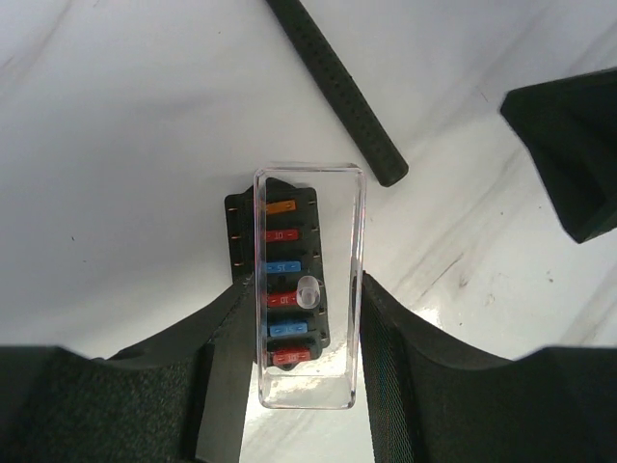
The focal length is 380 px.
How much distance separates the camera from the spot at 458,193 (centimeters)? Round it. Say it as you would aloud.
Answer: Twenty-four centimetres
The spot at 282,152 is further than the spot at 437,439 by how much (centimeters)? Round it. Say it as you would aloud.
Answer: Sixteen centimetres
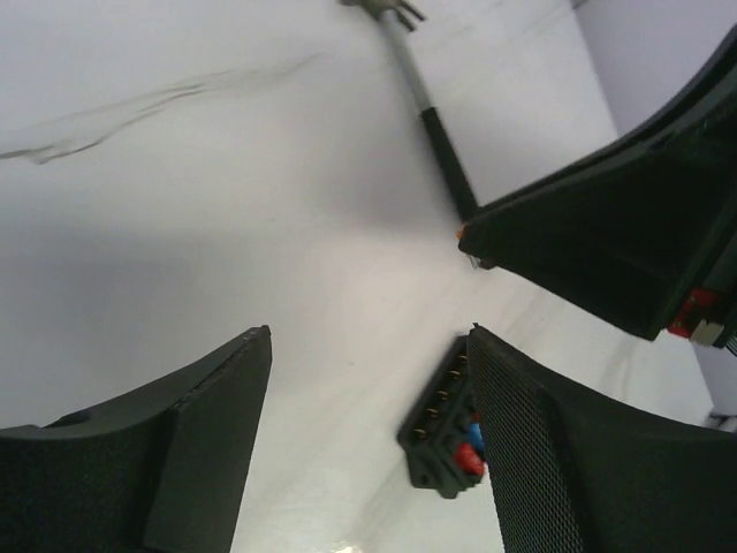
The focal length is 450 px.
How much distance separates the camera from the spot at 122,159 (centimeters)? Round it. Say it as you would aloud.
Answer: Twenty-one centimetres
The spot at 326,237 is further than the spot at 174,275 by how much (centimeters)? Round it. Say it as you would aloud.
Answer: Six centimetres
